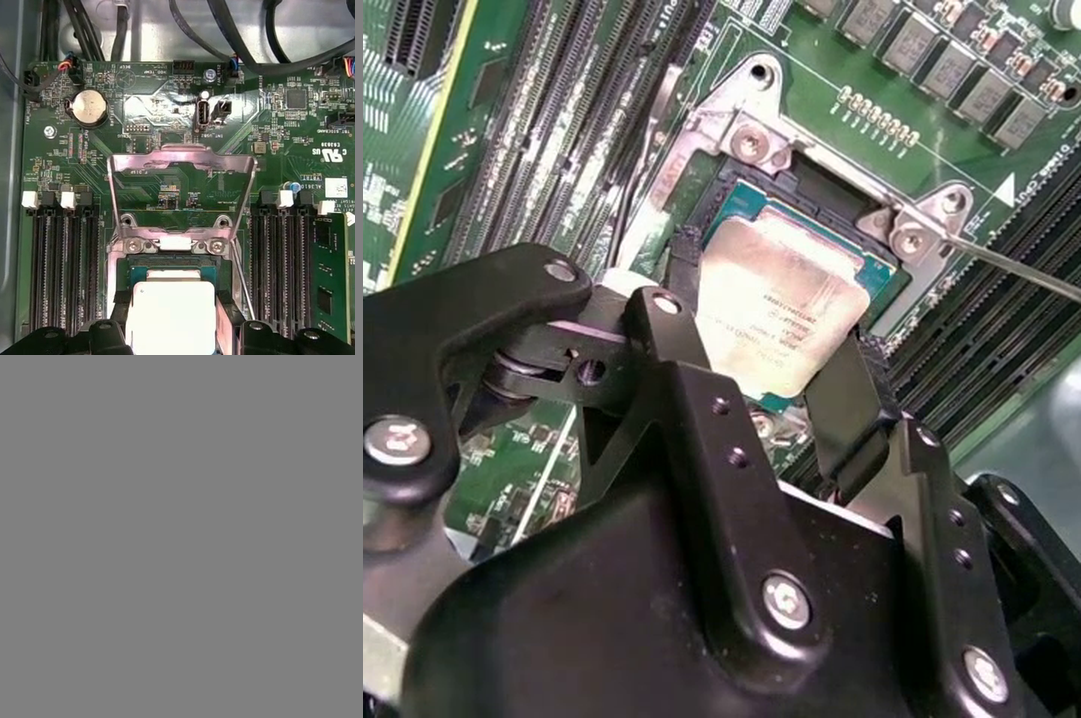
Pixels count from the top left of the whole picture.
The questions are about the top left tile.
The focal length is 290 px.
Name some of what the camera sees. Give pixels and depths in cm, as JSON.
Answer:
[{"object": "green motherboard", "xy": [276, 158], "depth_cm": 17.7}, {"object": "cpu", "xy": [169, 314], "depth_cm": 14.5}]

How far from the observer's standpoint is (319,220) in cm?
16.1

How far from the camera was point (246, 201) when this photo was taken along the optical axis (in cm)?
17.3

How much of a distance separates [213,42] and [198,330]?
0.566ft

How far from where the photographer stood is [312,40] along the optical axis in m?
0.198

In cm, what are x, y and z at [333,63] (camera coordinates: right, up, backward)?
(9.0, 6.6, -17.4)

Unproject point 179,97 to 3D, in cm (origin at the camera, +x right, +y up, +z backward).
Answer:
(0.1, 4.7, -17.6)

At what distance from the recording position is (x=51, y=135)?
168 mm

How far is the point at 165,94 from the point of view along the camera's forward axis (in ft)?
0.576

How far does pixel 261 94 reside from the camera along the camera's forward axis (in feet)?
0.588

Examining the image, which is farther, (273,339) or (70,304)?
(70,304)

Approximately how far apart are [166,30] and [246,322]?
175 millimetres

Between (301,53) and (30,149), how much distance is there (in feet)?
0.595

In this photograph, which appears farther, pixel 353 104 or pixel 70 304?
pixel 353 104

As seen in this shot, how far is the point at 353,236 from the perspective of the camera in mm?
176

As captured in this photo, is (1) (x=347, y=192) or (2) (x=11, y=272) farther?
(1) (x=347, y=192)

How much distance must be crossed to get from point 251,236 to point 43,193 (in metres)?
0.117

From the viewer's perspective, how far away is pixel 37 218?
6.29 inches
